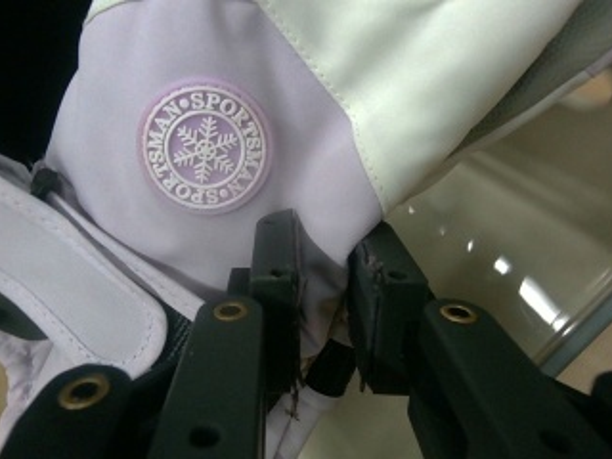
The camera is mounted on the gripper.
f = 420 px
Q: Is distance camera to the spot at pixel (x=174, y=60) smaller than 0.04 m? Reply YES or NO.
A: NO.
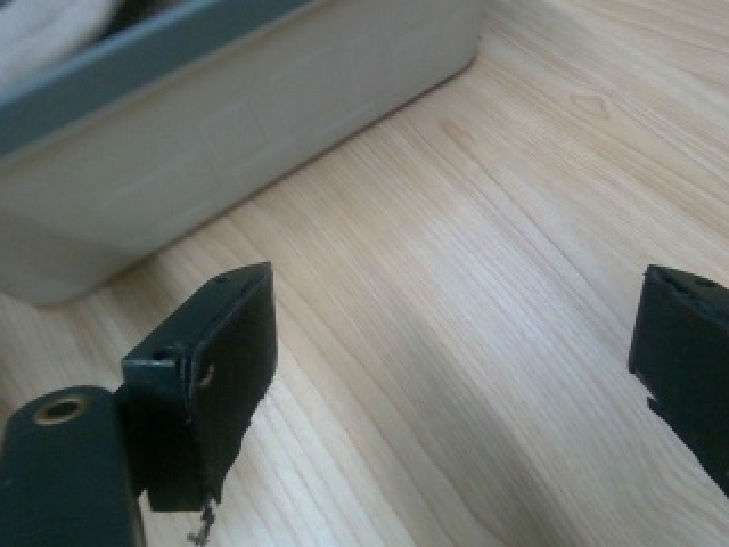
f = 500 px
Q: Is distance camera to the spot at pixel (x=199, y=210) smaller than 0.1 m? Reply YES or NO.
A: NO.
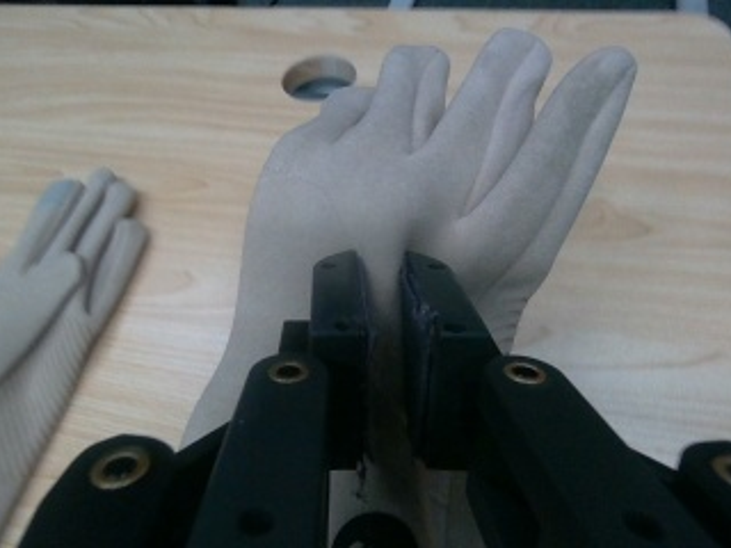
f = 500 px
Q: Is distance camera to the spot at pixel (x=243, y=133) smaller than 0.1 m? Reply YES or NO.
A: NO.
